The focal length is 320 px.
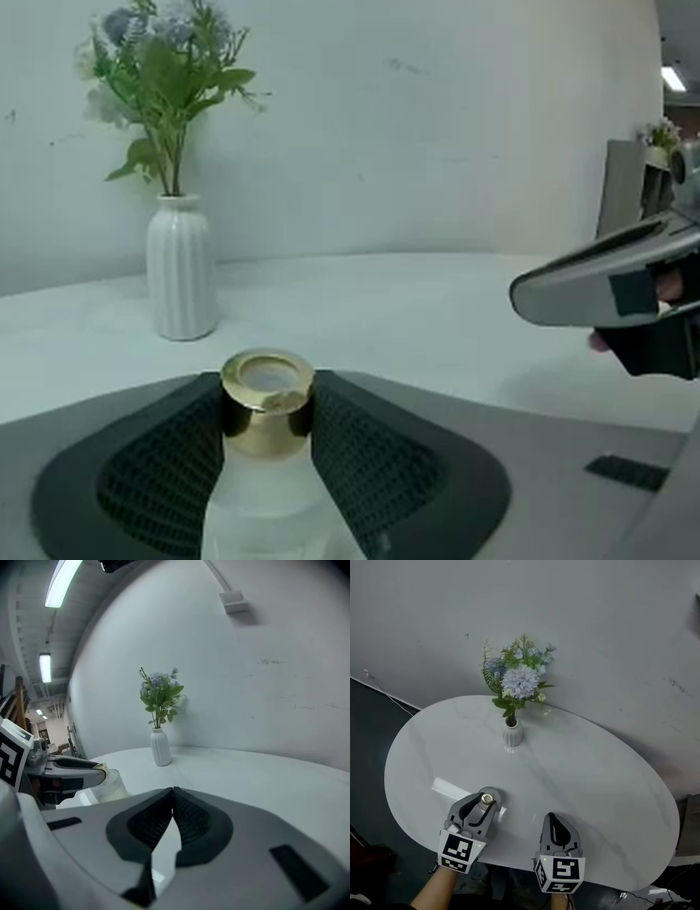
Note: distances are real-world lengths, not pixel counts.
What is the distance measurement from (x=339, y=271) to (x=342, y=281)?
0.113 ft

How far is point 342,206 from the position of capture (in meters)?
0.488

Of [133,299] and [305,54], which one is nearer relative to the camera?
[133,299]

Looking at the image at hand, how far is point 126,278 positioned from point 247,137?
0.240 meters

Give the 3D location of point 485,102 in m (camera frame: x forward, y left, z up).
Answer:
(0.579, -0.277, 0.326)

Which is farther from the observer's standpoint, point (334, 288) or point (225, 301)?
point (334, 288)

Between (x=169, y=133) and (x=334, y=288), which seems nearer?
(x=169, y=133)

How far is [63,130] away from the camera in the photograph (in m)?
0.255

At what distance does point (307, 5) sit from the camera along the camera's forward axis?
1.153 feet

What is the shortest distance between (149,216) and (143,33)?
23.3 centimetres

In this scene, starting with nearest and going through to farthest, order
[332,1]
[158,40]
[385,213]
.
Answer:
[158,40] < [332,1] < [385,213]

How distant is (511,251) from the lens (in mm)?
761

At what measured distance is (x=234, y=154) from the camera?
378mm

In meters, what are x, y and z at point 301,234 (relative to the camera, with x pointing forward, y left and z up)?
(0.468, 0.069, 0.065)

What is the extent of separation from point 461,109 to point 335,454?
61.6cm

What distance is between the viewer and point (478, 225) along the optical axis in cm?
66.8

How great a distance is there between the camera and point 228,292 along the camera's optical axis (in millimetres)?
349

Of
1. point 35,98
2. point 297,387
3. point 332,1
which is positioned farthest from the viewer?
point 332,1

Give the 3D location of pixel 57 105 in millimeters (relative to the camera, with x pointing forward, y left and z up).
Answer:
(239, 330, 195)

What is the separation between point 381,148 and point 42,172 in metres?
0.480

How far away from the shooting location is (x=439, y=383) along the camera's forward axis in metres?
0.266

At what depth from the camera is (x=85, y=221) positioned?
1.003ft

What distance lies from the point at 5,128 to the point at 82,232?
0.542 feet
